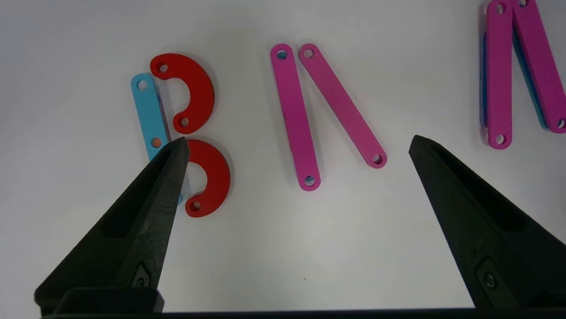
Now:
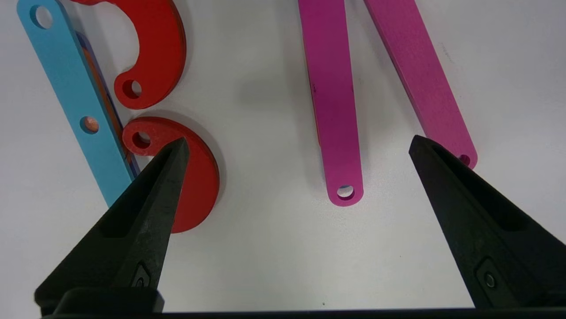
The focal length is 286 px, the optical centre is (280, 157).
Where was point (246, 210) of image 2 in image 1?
[247, 200]
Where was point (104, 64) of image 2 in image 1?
[167, 112]
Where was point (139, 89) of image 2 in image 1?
[187, 122]
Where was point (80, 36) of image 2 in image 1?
[158, 95]
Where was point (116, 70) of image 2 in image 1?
[174, 113]
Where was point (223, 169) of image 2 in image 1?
[233, 171]
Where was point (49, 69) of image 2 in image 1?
[140, 111]
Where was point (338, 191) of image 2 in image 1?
[305, 181]
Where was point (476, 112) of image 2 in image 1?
[381, 130]
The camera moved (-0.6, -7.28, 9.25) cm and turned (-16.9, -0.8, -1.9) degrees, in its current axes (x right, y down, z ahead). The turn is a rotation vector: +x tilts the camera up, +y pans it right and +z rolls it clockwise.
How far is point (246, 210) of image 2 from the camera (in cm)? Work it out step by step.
Same point in image 1: (247, 200)
Lens distortion: small
Corrected for the turn = (247, 200) rotated by (16.9, 0.8, 1.9) degrees = (251, 114)
Parallax in y = 114 - 210 = -96 px
Pixels from centre = 114 - 157 = -43 px
Depth = (focal length · move down - pixels from centre · move ahead) / parallax = (286 · (-7.28) - (-43) · 9.25) / (-96) = (-2082.08 - (-397.75)) / (-96) = -1684.33 / (-96) = 17.5 cm
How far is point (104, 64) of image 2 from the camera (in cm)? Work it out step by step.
Same point in image 1: (167, 112)
Lens distortion: small
Corrected for the turn = (167, 112) rotated by (16.9, 0.8, 1.9) degrees = (164, 15)
Parallax in x = 164 - 104 = 60 px
Pixels from centre = 164 - 280 = -116 px
Depth = (focal length · move right - pixels from centre · move ahead) / parallax = (286 · (-0.6) - (-116) · 9.25) / 60 = (-171.6 - (-1073)) / 60 = 901.4 / 60 = 15.0 cm
